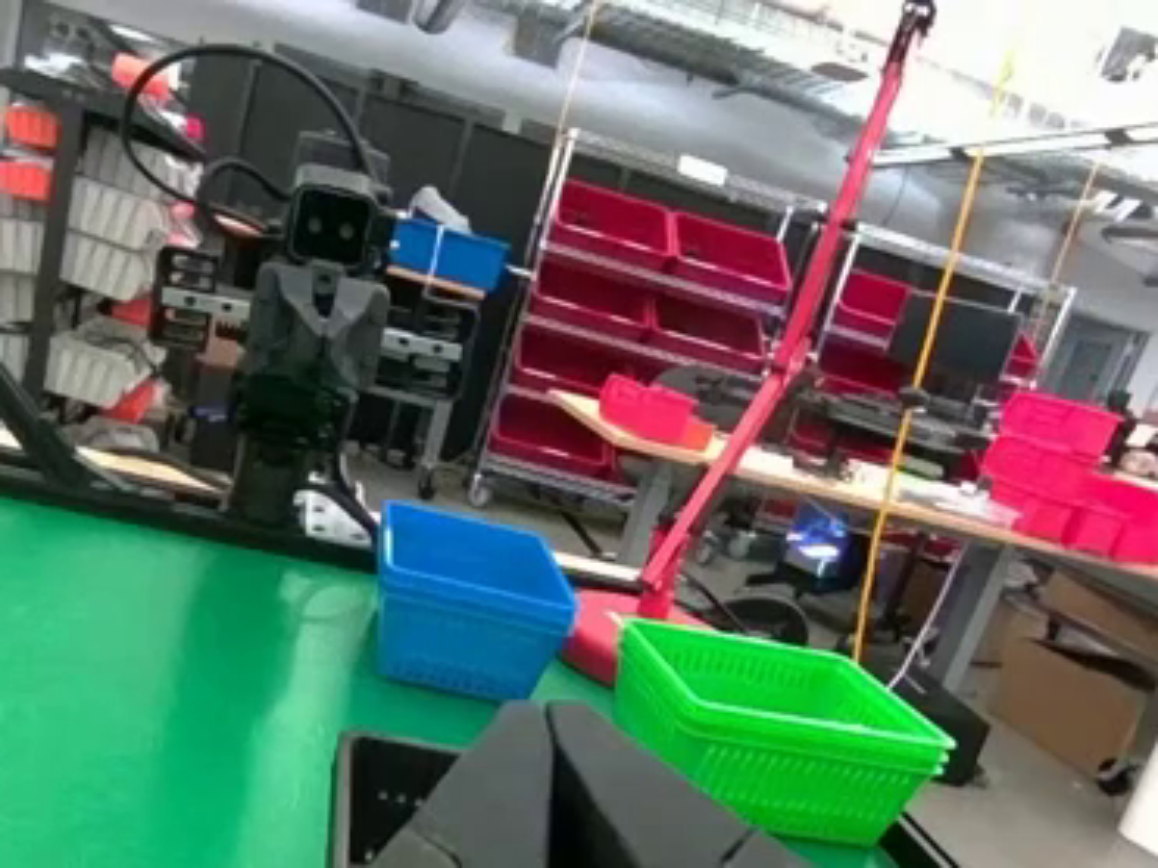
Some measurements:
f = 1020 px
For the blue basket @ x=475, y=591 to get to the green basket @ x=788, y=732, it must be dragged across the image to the right.
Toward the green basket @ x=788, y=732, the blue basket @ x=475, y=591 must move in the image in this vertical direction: down.
